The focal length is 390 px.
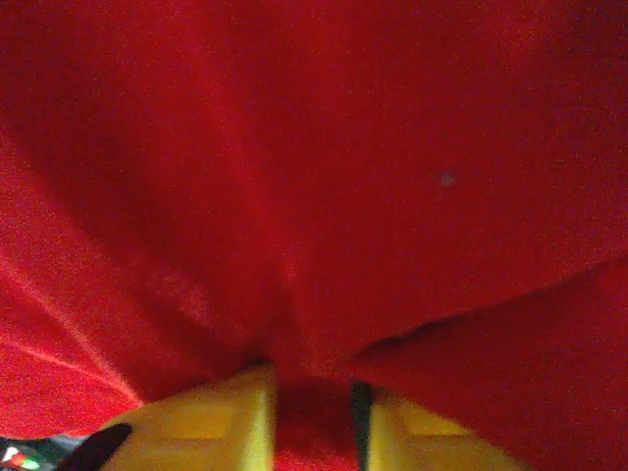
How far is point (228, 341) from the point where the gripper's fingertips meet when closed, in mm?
23

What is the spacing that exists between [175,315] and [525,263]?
0.071 meters

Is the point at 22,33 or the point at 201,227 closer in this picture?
the point at 22,33

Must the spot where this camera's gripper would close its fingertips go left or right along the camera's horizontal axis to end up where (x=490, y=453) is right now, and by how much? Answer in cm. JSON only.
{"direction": "right", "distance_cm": 2.5}

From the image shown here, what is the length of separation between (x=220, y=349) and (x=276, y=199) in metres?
0.041

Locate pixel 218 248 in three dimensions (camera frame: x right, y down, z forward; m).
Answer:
(-0.019, 0.002, 0.079)

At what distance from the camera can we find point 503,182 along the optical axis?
0.064m

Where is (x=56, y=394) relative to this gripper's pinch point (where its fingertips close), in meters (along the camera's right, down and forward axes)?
(-0.087, 0.018, 0.036)

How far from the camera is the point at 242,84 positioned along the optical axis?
59 mm

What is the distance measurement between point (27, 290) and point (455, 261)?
87 mm

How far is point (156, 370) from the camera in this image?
89mm

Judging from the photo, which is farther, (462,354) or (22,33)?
(462,354)

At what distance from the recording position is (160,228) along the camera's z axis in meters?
0.075

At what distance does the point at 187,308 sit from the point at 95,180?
0.106ft

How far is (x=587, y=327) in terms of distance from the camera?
6.9 cm

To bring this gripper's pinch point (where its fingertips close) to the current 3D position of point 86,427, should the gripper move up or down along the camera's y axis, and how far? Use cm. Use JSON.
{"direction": "down", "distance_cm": 3.6}

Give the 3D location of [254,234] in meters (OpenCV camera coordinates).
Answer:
(-0.011, -0.001, 0.077)

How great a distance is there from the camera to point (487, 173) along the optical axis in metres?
0.064

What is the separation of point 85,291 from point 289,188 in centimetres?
4.8

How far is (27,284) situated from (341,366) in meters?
0.068

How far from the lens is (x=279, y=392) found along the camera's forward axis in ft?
0.307

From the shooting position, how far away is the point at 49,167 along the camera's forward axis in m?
0.064

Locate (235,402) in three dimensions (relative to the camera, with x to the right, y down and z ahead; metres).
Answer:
(-0.014, 0.030, 0.070)

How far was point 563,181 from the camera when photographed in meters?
0.061
